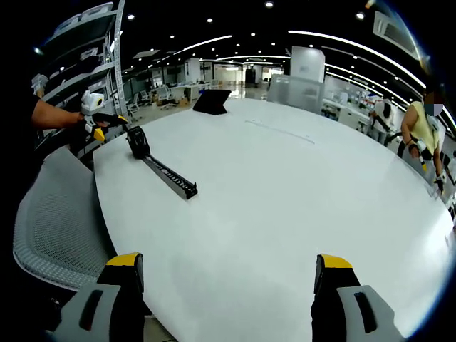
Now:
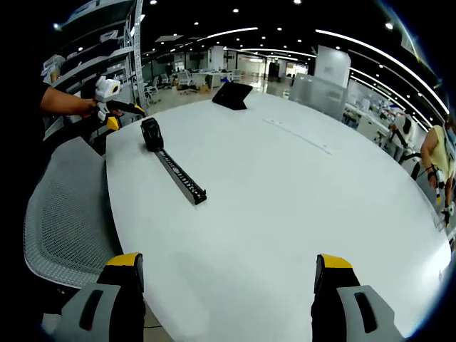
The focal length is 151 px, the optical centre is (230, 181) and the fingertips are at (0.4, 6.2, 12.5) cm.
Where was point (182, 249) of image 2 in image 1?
[177, 244]
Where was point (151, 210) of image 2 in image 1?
[143, 210]
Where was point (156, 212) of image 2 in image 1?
[148, 212]
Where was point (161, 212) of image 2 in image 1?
[153, 211]
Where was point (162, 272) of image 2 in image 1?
[159, 270]
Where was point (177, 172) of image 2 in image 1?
[166, 172]
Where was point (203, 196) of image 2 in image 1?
[194, 189]
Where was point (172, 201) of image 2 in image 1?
[163, 200]
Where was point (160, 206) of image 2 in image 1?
[152, 206]
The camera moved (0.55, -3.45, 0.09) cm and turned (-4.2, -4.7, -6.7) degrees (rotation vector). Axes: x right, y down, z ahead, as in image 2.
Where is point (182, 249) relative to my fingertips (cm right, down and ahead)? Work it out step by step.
In image 1: (177, 244)
Lens distortion: too large to triangulate
Estimated depth ≈ 19.9 cm
Right of the camera ≈ -7.1 cm
Down from the camera ≈ 10.0 cm
Offset = (right, down, depth) - fingertips = (-7.1, 10.0, 19.9) - (0.4, 6.2, 12.5) = (-7.5, 3.8, 7.4) cm
If I closed now, would that point be between the fingertips? no
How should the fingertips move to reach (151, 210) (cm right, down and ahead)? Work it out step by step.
In image 1: (143, 210)
Lens distortion: large, but it mostly cancels out here
Without the rotation = (143, 210) rotated by (4.2, 4.7, 6.7) degrees = (157, 189)
Disparity in y = 189 - 210 = -21 px
Pixels from centre = 189 - 181 = 8 px
Depth = (focal length · move down - pixels from centre · move ahead) / disparity = (151 · (-3.45) - 8 · 0.09) / (-21) = (-520.95 - 0.72) / (-21) = -521.67 / (-21) = 24.8 cm
Right of the camera ≈ -14.5 cm
Down from the camera ≈ 5.4 cm
Offset = (right, down, depth) - fingertips = (-14.5, 5.4, 24.8) - (0.4, 6.2, 12.5) = (-14.9, -0.8, 12.3) cm
If I closed now, would that point be between the fingertips? no
